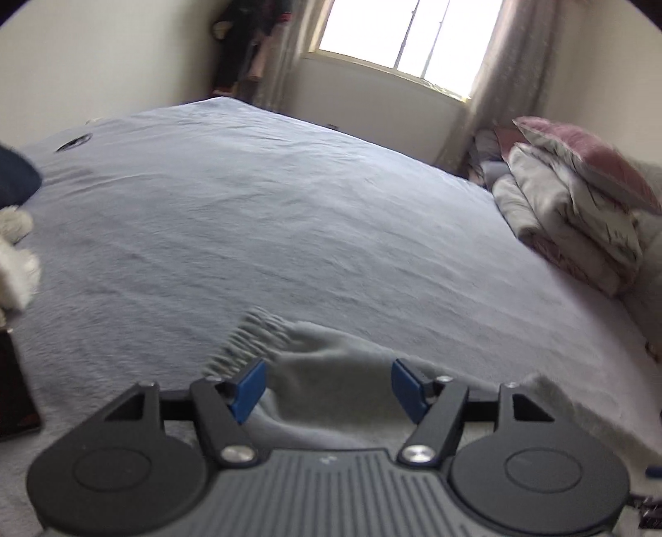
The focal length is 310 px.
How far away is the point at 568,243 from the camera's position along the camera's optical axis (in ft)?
2.382

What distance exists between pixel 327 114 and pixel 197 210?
220.0 centimetres

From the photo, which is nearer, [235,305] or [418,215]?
[235,305]

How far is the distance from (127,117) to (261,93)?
1.537 metres

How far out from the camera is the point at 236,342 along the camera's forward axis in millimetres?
190

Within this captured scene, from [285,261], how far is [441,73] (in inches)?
98.58

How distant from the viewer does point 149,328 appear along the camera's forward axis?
0.226m

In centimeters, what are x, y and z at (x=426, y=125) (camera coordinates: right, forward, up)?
(76.9, 207.8, 128.5)

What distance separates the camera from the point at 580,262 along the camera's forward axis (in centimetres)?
73.5

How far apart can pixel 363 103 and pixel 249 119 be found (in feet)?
4.541

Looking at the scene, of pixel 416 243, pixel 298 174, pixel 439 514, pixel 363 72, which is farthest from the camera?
pixel 363 72

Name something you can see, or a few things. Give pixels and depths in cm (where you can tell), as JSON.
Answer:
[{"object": "white plush toy", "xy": [15, 264]}, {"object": "cloth", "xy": [331, 372], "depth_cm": 19.9}, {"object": "dark garment", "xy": [13, 182]}, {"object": "black phone", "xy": [15, 397]}, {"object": "bed sheet", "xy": [290, 215], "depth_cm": 46.5}]

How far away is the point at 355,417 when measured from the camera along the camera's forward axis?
18.6 cm

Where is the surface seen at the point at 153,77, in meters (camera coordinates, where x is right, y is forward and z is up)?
(-1.064, 1.322, 1.304)

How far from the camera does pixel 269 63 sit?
1818mm

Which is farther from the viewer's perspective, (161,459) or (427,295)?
(427,295)

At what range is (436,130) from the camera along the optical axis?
2080mm

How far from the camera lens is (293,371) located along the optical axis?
19.0 centimetres
